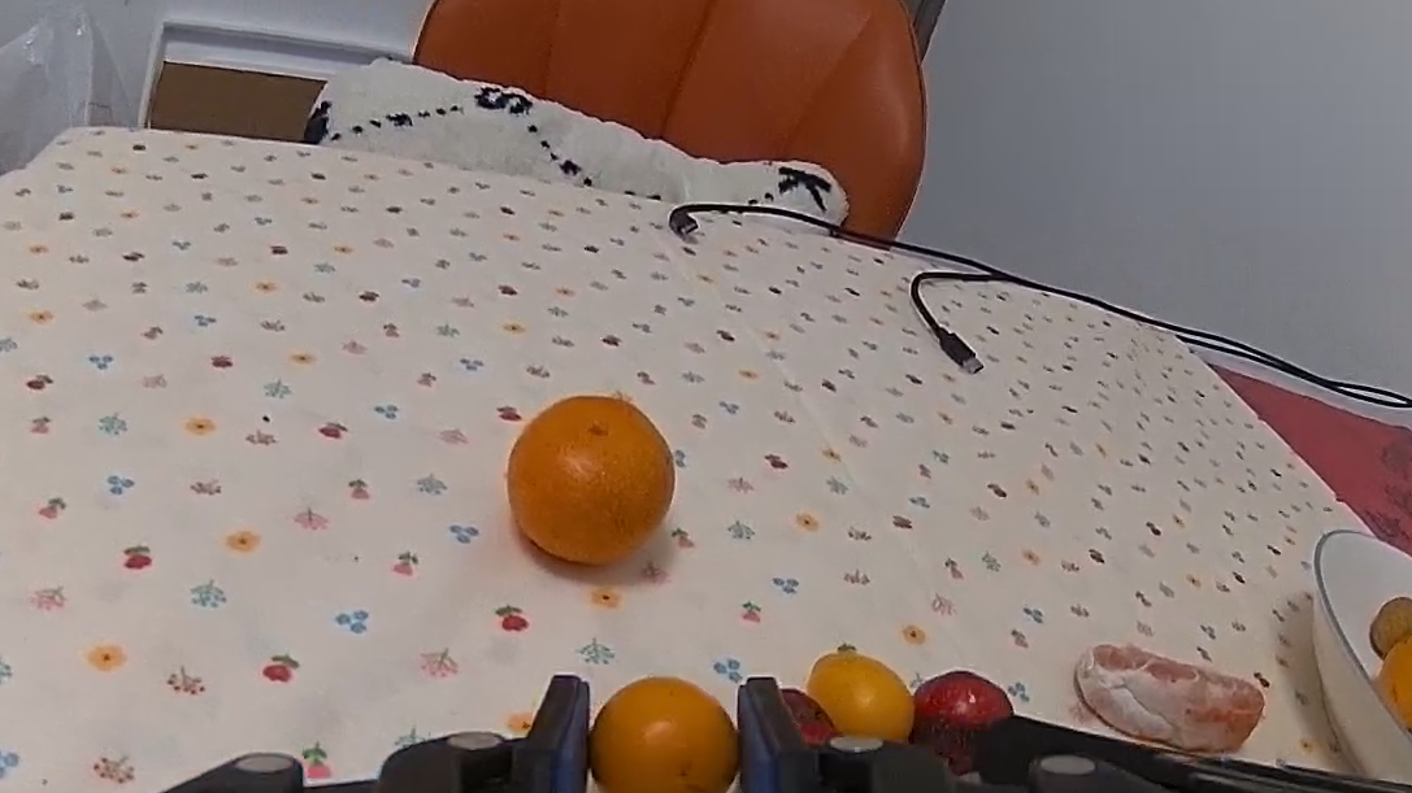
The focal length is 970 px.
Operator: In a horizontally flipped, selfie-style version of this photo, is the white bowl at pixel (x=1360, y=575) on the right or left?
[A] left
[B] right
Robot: A
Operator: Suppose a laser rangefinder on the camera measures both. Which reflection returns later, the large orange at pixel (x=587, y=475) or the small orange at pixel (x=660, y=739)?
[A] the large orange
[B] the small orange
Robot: A
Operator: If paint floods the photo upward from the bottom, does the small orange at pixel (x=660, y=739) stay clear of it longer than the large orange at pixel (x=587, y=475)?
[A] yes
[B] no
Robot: B
